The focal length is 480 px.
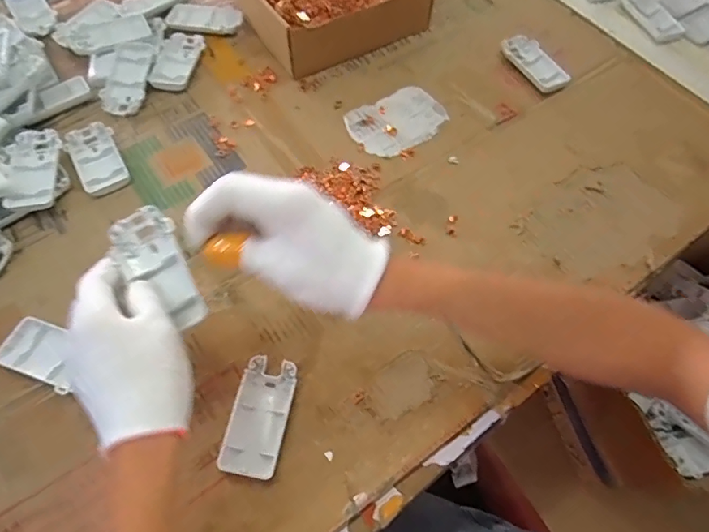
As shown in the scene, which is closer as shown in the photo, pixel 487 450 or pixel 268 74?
pixel 268 74

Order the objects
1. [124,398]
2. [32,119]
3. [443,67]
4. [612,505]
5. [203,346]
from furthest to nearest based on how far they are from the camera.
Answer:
1. [612,505]
2. [443,67]
3. [32,119]
4. [203,346]
5. [124,398]

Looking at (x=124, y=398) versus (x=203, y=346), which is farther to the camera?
(x=203, y=346)

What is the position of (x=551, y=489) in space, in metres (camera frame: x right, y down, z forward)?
(0.306, 0.348, 0.754)

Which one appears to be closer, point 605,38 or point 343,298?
point 343,298

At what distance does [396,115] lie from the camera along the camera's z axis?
0.571 m

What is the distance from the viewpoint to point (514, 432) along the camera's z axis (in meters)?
0.792

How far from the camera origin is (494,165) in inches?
21.23

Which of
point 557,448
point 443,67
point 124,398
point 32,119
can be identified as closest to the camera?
point 124,398

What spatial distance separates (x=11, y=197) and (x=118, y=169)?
0.101 meters

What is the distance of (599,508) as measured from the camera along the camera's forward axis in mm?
725

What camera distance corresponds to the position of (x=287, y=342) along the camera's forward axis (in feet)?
1.452

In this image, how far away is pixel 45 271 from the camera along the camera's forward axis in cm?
47.1

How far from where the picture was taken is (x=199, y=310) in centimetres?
34.0

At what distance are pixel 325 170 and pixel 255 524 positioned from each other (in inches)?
13.48

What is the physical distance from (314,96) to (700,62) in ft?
1.590

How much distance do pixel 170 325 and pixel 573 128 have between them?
0.482 meters

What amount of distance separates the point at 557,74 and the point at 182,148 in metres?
0.452

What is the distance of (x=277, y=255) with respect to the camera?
0.304 m

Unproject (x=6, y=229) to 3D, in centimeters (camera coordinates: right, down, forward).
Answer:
(-34.7, -3.6, 48.3)

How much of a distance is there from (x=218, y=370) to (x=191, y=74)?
0.370 metres

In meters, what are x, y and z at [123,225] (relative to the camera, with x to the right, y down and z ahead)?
(-0.171, -0.030, 0.359)

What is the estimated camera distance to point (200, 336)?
1.452 ft
